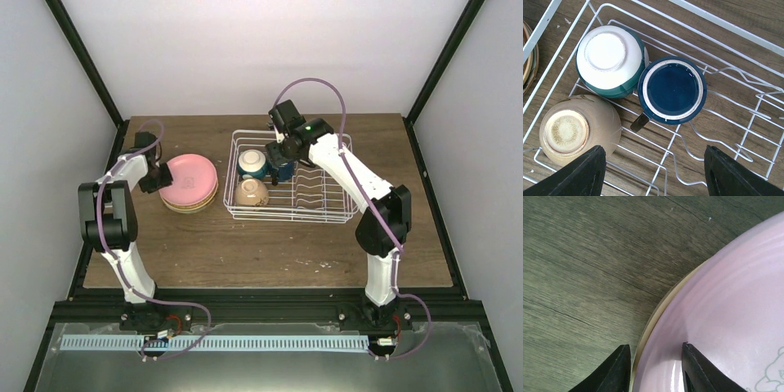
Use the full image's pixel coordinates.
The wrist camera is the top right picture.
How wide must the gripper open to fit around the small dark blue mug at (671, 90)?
The small dark blue mug at (671, 90): about 7.9 centimeters.
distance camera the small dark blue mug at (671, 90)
That's 18.1 centimeters.
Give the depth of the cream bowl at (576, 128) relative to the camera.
The camera is 20.3 centimeters from the cream bowl at (576, 128).
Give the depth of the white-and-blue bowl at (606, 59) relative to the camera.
21.2 centimeters or so.
